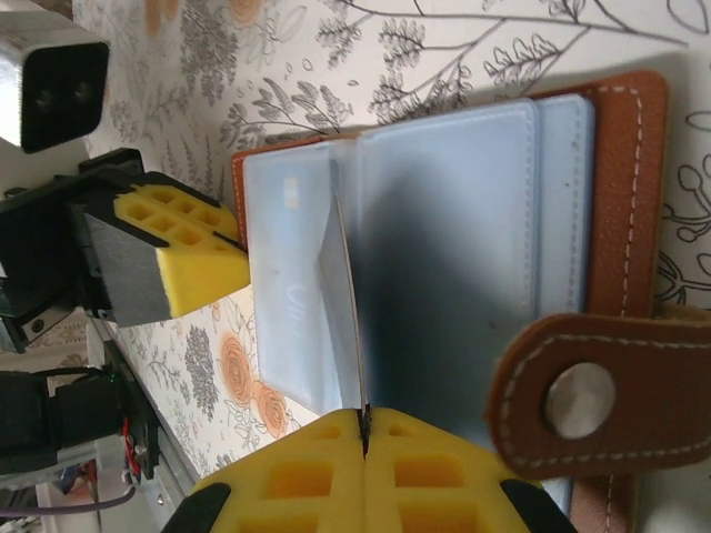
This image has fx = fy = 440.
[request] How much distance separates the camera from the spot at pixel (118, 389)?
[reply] The camera is separated from the spot at pixel (118, 389) by 44.6 cm.
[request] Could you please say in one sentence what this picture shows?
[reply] A yellow gripper is pinching a clear plastic sleeve of an open brown card holder that lies on a patterned cloth, with another yellow gripper nearby.
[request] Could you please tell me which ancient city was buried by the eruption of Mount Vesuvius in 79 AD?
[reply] Pompeii
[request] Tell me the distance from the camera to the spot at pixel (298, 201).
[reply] In this image, the depth of the spot at pixel (298, 201) is roughly 14.9 cm.
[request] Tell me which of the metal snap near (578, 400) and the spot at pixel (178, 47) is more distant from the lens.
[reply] In terms of distance to the camera, between the metal snap near (578, 400) and the spot at pixel (178, 47) the larger belongs to the spot at pixel (178, 47).
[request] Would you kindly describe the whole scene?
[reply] An open brown card holder with translucent plastic sleeves lies on a light cloth printed with leafy sprigs and orange flowers. Yellow gripper fingers at the bottom edge hold one of the sleeves, and a second robot gripper with yellow fingers is on the left. Some dark machine parts and cables can be seen in the lower left.
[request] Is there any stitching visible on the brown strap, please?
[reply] Yes, there is.
